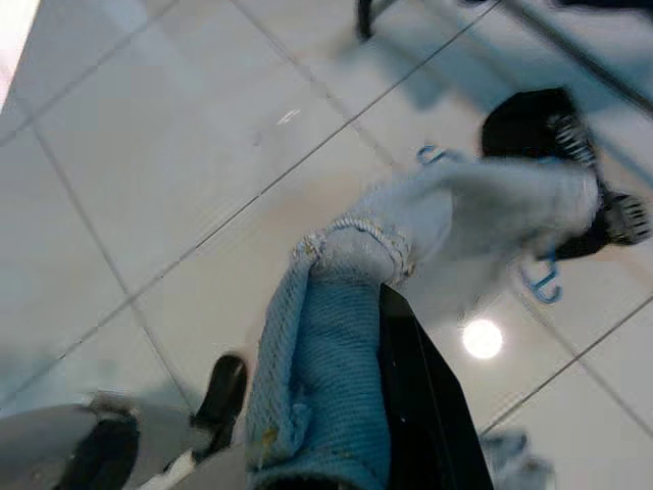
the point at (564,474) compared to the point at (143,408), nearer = point at (143,408)
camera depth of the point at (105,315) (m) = 0.88
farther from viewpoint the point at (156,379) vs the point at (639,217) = point at (156,379)
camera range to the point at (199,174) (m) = 0.88
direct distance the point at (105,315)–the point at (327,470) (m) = 0.95
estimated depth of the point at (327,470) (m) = 0.06
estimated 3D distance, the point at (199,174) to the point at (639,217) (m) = 0.82
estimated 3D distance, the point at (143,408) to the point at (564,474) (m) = 0.62
